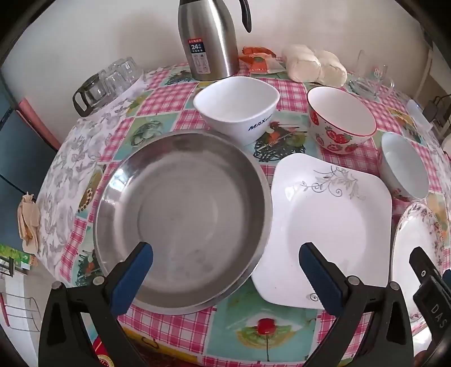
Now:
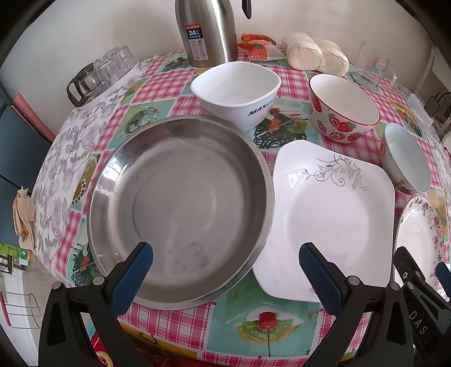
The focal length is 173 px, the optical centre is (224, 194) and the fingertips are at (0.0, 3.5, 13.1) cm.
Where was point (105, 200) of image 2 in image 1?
[111, 210]
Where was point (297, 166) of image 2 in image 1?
[295, 178]
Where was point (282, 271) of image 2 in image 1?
[280, 278]
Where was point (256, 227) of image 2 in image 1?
[255, 236]
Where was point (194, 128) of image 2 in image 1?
[197, 142]
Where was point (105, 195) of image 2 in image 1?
[111, 205]
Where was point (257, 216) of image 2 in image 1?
[256, 226]
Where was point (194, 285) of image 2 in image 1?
[196, 291]
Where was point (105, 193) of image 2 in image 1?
[111, 203]
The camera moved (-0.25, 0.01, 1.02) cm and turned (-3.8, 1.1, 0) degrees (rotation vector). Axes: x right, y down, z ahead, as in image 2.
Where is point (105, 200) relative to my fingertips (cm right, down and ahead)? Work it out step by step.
Same point in image 1: (111, 210)
Lens distortion: too large to triangulate
Depth by eye: about 20.0 cm
Right of the camera: about -16.7 cm
Down from the camera: about 0.9 cm
From the fingertips = (right, down, depth) - fingertips = (-16.7, 0.9, 20.0) - (0.0, 3.5, 13.1) = (-16.7, -2.6, 6.9) cm
Is that point where the fingertips would close? no
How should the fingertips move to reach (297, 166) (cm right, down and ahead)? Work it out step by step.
Same point in image 1: (295, 178)
Lens distortion: small
Corrected for the turn = (295, 178) rotated by (3.8, -1.1, 0) degrees = (292, 167)
Shift in x = 292 - 297 = -5 px, too small to triangulate
Depth by eye: about 17.8 cm
Right of the camera: about 8.1 cm
Down from the camera: about -3.1 cm
From the fingertips = (right, down, depth) - fingertips = (8.1, -3.1, 17.8) - (0.0, 3.5, 13.1) = (8.1, -6.6, 4.7) cm
Is that point where the fingertips would close? no
